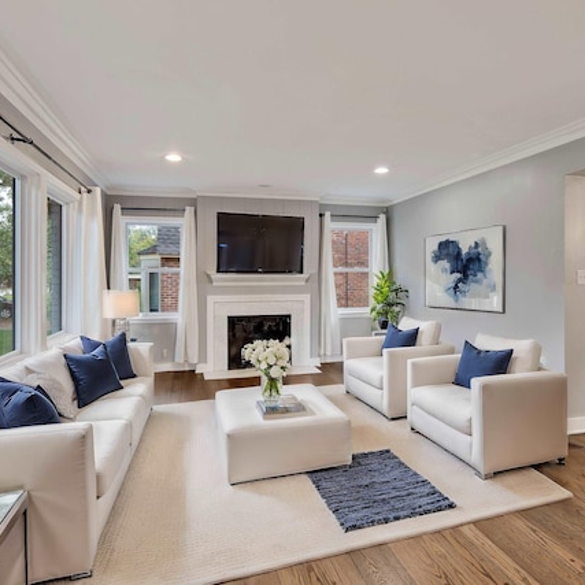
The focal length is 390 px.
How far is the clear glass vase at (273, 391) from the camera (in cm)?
300.2
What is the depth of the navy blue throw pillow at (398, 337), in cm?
420.7
